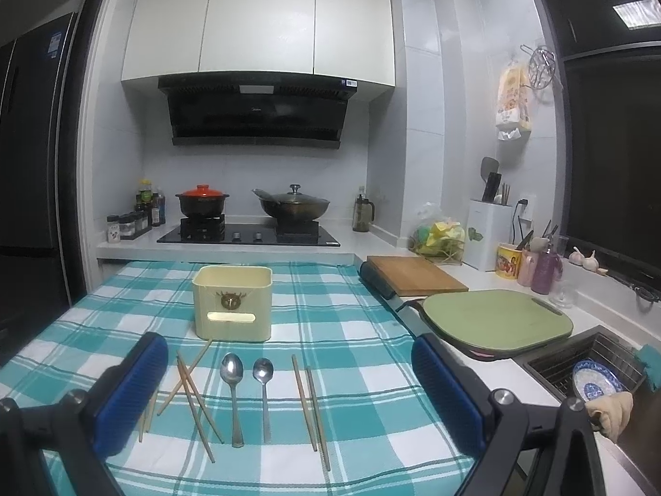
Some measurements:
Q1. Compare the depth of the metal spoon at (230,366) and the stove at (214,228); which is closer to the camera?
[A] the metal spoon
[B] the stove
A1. A

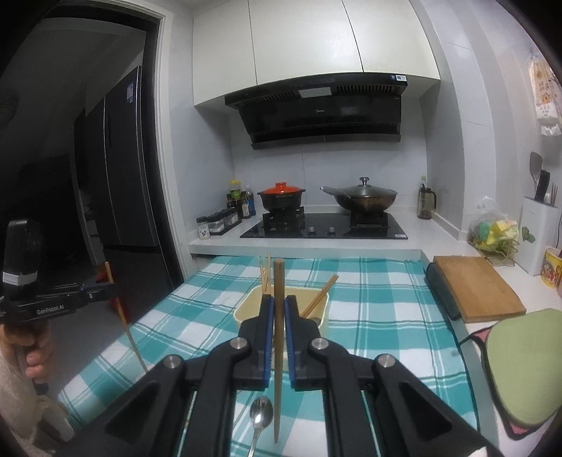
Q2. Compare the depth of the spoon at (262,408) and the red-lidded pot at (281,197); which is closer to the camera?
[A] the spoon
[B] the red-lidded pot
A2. A

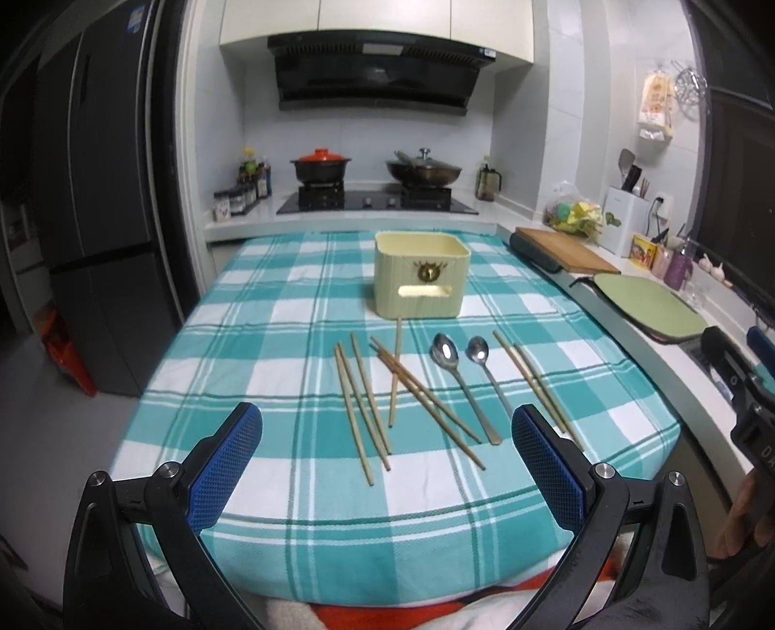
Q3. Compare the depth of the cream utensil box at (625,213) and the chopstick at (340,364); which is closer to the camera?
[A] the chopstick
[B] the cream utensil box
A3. A

